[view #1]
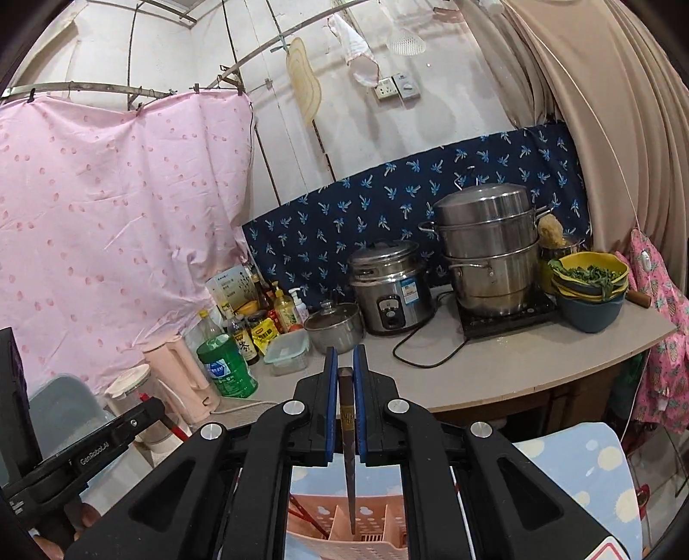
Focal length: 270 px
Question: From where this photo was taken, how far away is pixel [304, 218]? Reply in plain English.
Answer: Estimated at 1.048 metres.

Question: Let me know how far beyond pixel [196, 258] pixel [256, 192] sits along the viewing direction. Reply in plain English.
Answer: by 0.264 metres

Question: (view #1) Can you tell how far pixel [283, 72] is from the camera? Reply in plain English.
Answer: Its depth is about 0.920 metres.

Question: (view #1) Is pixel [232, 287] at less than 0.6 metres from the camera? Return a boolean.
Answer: false

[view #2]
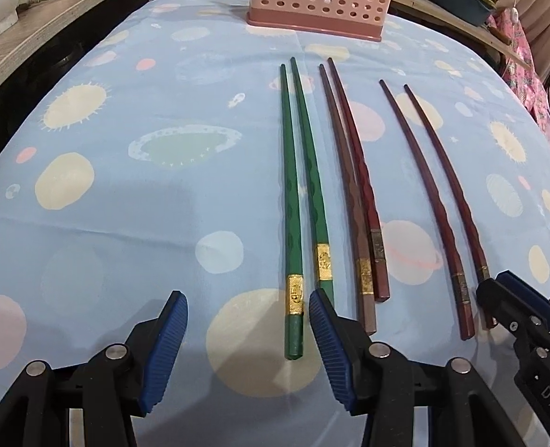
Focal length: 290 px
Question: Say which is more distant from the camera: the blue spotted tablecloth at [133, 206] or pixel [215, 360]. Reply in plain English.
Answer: It's the blue spotted tablecloth at [133, 206].

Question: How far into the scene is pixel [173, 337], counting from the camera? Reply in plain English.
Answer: The depth is 0.096 metres.

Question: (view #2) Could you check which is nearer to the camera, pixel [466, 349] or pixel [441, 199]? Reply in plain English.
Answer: Looks like pixel [466, 349].

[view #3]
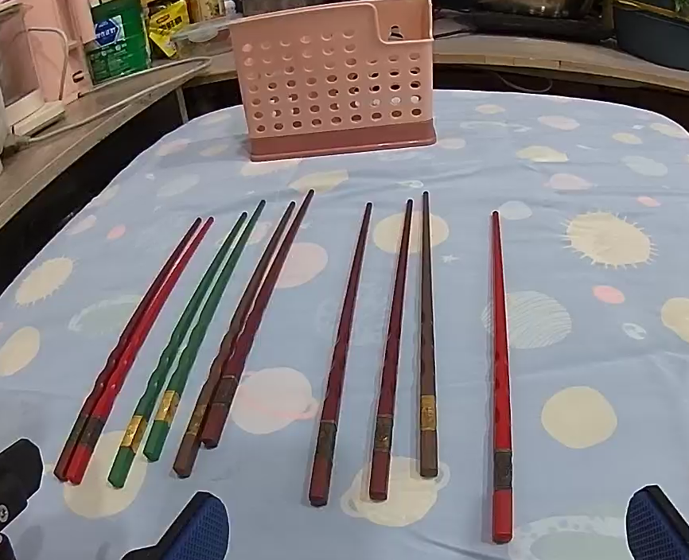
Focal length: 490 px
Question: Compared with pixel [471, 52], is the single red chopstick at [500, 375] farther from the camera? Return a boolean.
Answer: false

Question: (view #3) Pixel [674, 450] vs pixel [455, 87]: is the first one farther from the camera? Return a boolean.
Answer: false

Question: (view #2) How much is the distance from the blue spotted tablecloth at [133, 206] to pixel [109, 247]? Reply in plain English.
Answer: The distance is about 0.028 metres.

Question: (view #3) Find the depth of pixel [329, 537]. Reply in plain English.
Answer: It's 0.174 metres away.

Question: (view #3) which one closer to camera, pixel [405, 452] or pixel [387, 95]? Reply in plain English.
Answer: Pixel [405, 452] is closest.

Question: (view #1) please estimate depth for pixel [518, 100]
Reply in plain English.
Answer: About 0.670 metres from the camera.

